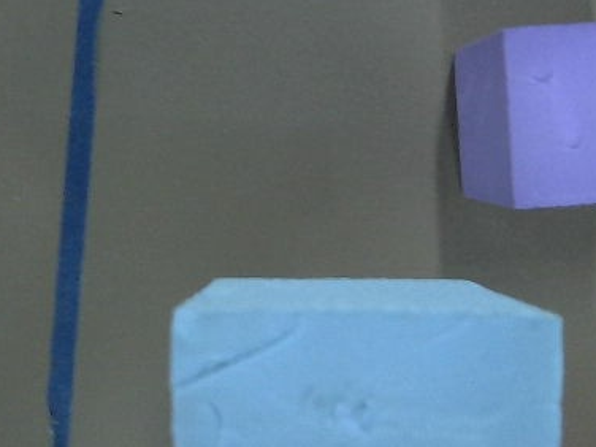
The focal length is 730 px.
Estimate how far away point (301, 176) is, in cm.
29.6
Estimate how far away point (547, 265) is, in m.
0.30
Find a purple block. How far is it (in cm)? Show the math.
Position in the image: (574, 111)
Edges: (567, 23), (580, 204)
Span in the image = √((580 − 567)² + (204 − 23)²) = 181 px
Real span ≈ 6.0 cm
Depth = focal length × real span / span in the image = 730 × 6.0 / 181 = 24.2 cm
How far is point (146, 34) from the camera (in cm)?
29.4
